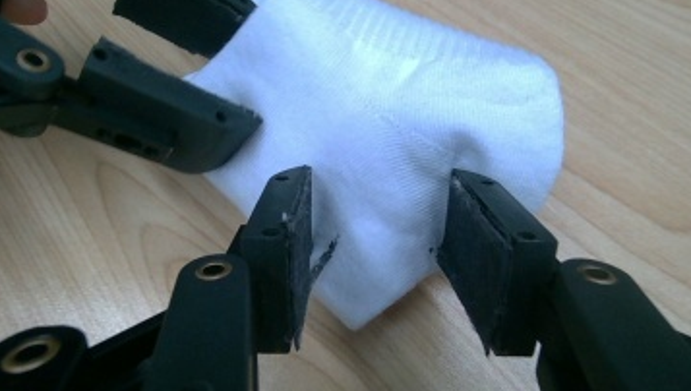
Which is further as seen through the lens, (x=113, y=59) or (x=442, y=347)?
(x=442, y=347)

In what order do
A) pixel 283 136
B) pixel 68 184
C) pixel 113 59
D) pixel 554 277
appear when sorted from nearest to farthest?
pixel 554 277 < pixel 113 59 < pixel 283 136 < pixel 68 184

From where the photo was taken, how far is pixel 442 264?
0.309ft

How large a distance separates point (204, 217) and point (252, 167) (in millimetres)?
28

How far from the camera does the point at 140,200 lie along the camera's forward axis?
13.4 cm

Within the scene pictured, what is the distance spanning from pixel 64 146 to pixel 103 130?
0.216 feet

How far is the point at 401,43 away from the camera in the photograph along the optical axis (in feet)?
0.338

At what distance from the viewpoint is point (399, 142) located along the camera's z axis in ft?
0.304

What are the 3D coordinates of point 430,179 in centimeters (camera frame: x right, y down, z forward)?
(1.9, -0.4, 9.4)

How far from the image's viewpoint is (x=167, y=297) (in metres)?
0.119

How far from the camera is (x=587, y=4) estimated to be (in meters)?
0.177

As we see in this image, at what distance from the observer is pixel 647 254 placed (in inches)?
4.90

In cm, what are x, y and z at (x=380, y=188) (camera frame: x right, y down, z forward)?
(0.8, -0.2, 9.4)

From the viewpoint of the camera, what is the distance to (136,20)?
122mm

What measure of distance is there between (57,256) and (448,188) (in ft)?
0.378

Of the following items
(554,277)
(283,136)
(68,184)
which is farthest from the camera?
(68,184)

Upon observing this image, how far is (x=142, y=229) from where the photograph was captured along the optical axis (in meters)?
0.129

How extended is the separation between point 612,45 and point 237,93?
5.84 inches

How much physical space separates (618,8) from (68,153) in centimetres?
22.2

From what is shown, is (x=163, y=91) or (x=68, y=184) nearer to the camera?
(x=163, y=91)

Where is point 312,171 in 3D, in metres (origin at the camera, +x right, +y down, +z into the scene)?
(-0.008, -0.006, 0.099)

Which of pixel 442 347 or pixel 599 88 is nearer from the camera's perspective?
pixel 442 347
